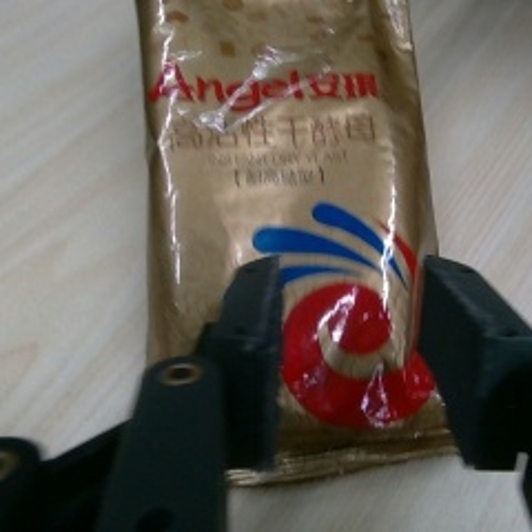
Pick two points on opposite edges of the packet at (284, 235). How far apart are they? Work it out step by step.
Physical span: about 7.6 cm
Endpoints: (152, 245), (433, 224)
Span in pixels = sqrt((433 - 152)^2 + (245 - 224)^2) = 282 px
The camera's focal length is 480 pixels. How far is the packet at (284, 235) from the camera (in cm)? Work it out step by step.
Depth = focal length * physical span / span in pixels = 480 * 7.6 / 282 = 12.9 cm
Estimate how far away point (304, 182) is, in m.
0.132
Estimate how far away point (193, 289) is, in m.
0.117
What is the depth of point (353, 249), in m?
0.128
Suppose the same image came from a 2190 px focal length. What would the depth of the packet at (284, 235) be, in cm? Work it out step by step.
Depth = focal length * physical span / span in pixels = 2190 * 7.6 / 282 = 59.0 cm
